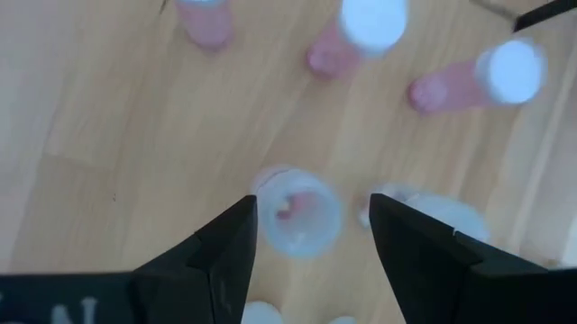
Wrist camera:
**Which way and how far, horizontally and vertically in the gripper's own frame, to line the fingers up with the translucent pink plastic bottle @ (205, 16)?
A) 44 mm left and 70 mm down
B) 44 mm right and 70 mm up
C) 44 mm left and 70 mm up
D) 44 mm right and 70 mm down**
C)

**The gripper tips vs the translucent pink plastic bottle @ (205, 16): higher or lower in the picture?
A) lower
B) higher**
A)

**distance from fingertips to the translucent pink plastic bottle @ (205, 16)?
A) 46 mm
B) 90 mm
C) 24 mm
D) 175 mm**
B)

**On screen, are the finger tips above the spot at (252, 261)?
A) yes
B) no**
A)

